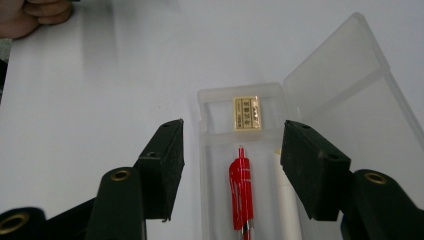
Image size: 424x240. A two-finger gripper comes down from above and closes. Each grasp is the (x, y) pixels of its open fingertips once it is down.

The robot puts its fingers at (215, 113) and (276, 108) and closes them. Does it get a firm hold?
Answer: Yes

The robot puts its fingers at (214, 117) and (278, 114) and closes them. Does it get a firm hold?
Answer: Yes

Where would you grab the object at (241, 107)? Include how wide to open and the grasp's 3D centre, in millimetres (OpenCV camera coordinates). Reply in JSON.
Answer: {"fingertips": [[220, 120], [272, 118]], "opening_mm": 44, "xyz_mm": [30, -1, 188]}

